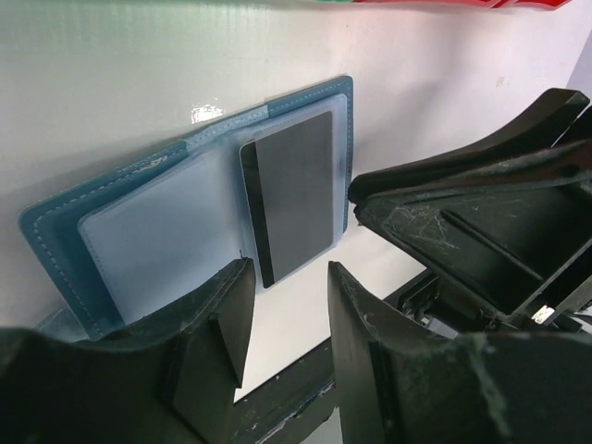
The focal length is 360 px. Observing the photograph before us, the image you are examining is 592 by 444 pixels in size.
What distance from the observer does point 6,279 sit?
4.48 inches

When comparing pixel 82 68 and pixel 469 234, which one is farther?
pixel 469 234

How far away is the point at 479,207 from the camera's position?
0.493ft

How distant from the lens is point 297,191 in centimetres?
18.0

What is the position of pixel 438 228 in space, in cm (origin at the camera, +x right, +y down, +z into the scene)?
(6.0, 0.1, 15.6)

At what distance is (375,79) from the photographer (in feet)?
0.66

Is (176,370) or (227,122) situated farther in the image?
(227,122)

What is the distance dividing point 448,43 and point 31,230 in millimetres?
253

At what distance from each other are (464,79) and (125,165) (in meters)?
0.26

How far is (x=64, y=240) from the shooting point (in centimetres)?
11.5

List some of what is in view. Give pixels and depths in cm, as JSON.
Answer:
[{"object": "card holder", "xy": [120, 198], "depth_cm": 11.9}]

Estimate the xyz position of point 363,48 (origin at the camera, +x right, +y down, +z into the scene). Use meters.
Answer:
(0.033, -0.090, 0.184)

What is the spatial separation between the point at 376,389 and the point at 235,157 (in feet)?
0.37

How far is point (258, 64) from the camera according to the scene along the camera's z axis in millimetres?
145

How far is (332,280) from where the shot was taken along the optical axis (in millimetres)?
120

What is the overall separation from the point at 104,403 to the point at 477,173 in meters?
0.15

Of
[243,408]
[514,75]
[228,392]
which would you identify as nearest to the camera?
[228,392]

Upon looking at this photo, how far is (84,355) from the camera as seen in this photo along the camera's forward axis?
41mm
